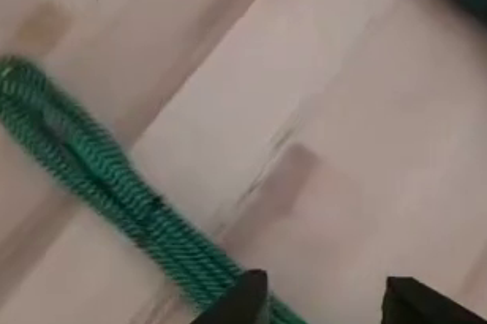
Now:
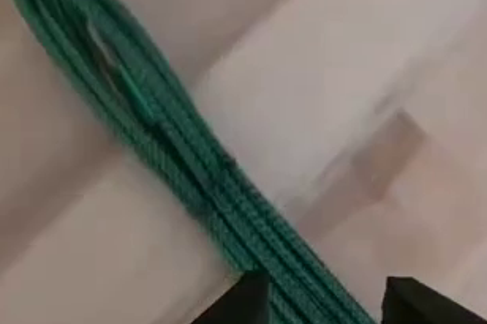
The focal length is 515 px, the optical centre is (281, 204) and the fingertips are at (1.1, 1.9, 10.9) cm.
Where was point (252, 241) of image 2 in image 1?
[187, 262]
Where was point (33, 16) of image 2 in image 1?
[1, 115]
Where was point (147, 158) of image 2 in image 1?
[98, 207]
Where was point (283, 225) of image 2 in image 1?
[210, 245]
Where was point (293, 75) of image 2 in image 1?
[206, 127]
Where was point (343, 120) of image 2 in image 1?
[251, 155]
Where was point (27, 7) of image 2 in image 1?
out of view
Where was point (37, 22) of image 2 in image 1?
[4, 119]
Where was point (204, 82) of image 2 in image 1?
[138, 143]
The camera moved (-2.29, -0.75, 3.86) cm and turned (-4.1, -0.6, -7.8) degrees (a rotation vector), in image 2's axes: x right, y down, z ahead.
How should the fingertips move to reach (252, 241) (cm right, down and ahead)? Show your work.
Match in image 1: (187, 262)
Lens distortion: small
With the camera's turn undone = (187, 262) rotated by (4.1, 0.6, 7.8) degrees = (189, 212)
Parallax in x = 189 - 252 = -63 px
Pixels from centre = 189 - 281 = -92 px
Depth = (focal length * move right - pixels from centre * move ahead) / parallax = (515 * (-2.29) - (-92) * 3.86) / (-63) = (-1179.35 - (-355.12)) / (-63) = -824.23 / (-63) = 13.1 cm
Right of the camera = (x - centre x) * depth / focal length = (252 - 281) * 13.1 / 515 = -0.7 cm
Down from the camera = (y - centre y) * depth / focal length = (241 - 204) * 13.1 / 515 = 0.9 cm
From the fingertips = (right, down, depth) - fingertips = (-0.7, 0.9, 13.1) - (1.1, 1.9, 10.9) = (-1.8, -1.0, 2.2) cm
Between the fingers? no
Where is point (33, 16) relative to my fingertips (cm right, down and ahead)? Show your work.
Match in image 1: (1, 115)
Lens distortion: small, but the point shifts too little to triangulate reliably
Depth ~ 12.0 cm
Right of the camera = (x - centre x) * depth / focal length = (33 - 281) * 12.0 / 515 = -5.8 cm
Down from the camera = (y - centre y) * depth / focal length = (16 - 204) * 12.0 / 515 = -4.4 cm
From the fingertips = (right, down, depth) - fingertips = (-5.8, -4.4, 12.0) - (1.1, 1.9, 10.9) = (-6.9, -6.3, 1.1) cm
Between the fingers? no
